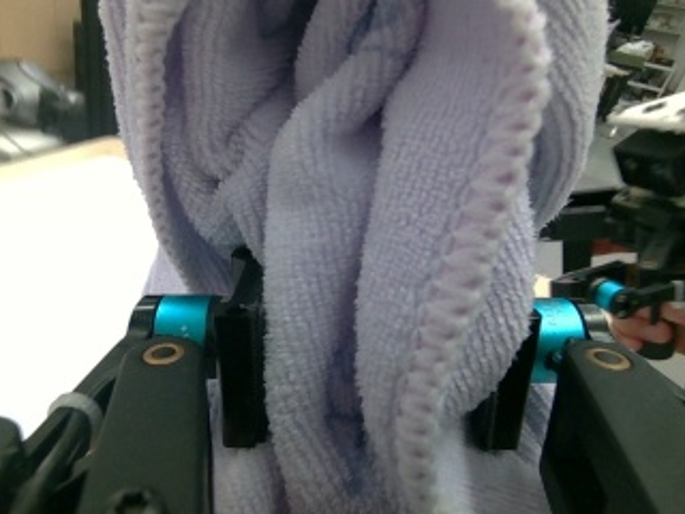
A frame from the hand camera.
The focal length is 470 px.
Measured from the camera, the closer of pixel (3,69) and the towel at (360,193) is the towel at (360,193).
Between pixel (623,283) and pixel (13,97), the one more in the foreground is pixel (623,283).
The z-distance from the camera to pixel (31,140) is 193.8cm.
